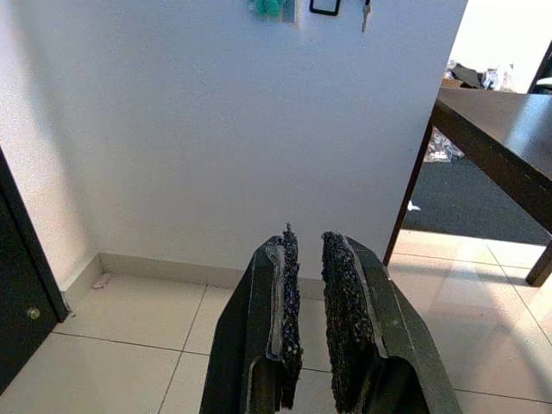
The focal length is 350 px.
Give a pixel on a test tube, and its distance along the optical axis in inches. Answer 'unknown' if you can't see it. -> unknown
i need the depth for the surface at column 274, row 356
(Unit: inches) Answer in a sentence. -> The camera is 2.5 in from the surface at column 274, row 356.
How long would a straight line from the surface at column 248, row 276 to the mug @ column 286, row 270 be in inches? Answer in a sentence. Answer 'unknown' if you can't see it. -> unknown
